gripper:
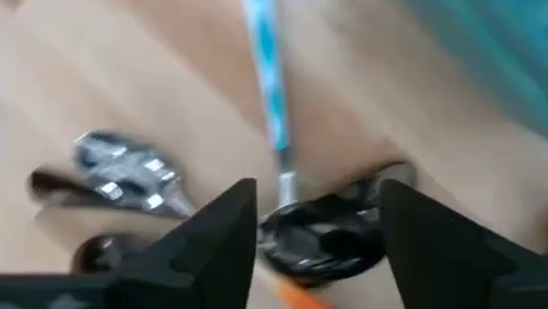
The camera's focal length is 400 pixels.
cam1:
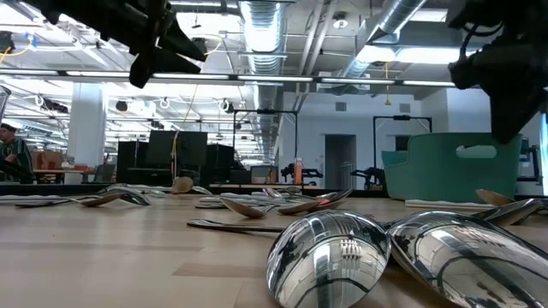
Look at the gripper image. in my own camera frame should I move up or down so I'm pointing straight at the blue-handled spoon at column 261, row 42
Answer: Up.
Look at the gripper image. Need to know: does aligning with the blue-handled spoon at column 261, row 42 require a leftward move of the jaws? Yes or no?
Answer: Yes.
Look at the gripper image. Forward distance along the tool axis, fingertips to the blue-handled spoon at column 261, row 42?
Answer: 10.2 cm.
